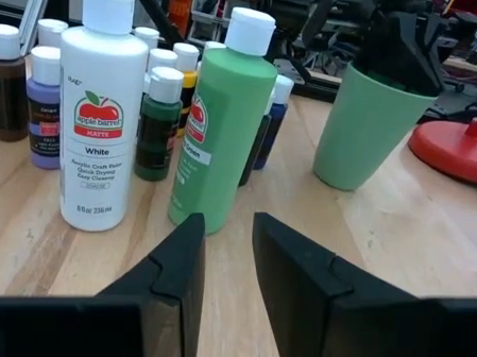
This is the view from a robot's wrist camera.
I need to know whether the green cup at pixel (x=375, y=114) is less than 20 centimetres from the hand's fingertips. No
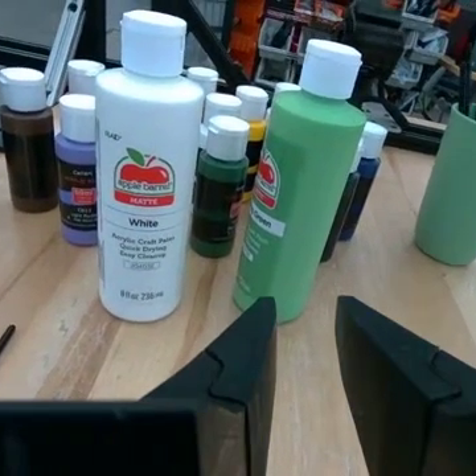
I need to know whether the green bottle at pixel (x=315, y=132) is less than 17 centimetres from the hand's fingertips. Yes
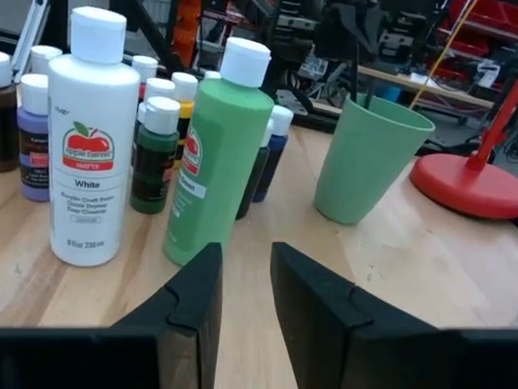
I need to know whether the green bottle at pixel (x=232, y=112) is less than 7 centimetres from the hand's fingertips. No
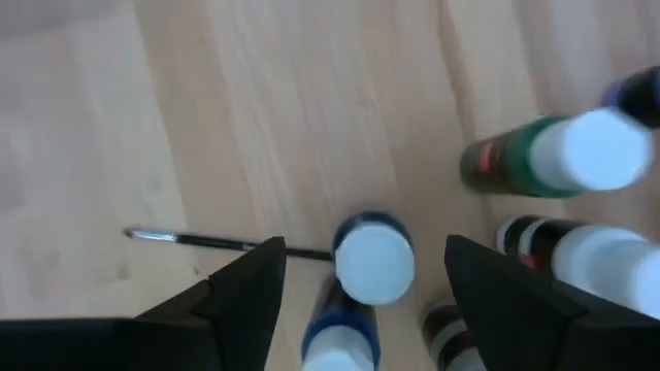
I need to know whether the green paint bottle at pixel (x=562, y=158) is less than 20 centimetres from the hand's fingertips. Yes
